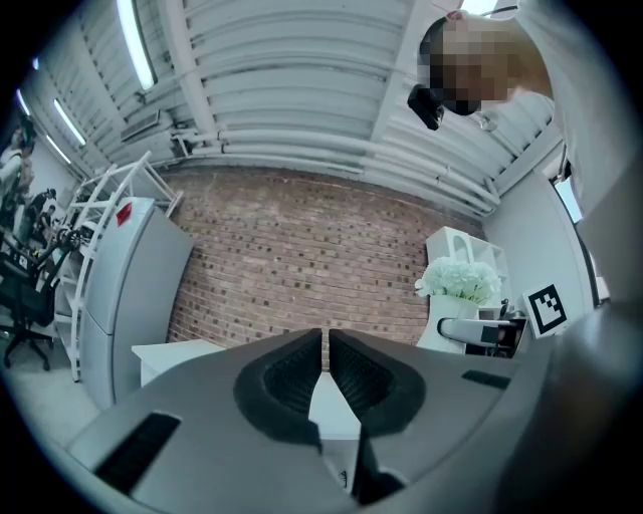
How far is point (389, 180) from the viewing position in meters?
1.47

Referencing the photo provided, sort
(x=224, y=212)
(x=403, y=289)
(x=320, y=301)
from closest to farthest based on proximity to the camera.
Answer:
(x=320, y=301)
(x=403, y=289)
(x=224, y=212)

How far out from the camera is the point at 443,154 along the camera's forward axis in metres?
1.31

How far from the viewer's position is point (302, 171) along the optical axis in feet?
5.05

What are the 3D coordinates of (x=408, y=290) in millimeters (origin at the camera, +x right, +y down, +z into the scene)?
(728, 298, 1174)

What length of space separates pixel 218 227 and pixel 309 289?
99.8cm

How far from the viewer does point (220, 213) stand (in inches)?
49.59

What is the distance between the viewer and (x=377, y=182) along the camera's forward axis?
1559 mm

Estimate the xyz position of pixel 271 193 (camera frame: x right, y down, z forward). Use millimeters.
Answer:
(-500, -616, 1388)

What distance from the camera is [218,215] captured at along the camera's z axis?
1.25 meters

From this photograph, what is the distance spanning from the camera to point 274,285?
42.91 inches

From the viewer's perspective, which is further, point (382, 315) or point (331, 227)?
point (331, 227)

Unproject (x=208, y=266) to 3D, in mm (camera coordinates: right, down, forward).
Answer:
(-943, 89, 1081)

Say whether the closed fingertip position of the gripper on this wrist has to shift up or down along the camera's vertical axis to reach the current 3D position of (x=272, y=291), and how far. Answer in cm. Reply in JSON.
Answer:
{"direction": "down", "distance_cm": 21.2}

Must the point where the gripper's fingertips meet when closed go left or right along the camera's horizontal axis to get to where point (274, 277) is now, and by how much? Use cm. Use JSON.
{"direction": "left", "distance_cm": 37.0}

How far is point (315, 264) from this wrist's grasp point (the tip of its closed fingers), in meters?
1.07

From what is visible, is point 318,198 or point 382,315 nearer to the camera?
point 382,315

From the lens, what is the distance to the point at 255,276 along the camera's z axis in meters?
1.10

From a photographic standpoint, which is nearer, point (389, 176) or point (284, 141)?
point (284, 141)

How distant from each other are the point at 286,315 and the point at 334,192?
121.8cm

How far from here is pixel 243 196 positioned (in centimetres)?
134.9

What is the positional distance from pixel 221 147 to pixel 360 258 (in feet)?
5.98

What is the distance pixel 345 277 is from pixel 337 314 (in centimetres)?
28.9

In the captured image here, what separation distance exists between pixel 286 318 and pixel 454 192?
214.8 cm

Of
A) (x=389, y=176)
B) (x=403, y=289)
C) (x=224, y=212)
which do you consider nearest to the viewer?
(x=403, y=289)

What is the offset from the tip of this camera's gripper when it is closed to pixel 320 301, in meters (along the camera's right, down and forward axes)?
(-0.020, 0.284, 0.973)

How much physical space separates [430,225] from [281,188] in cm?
164.3
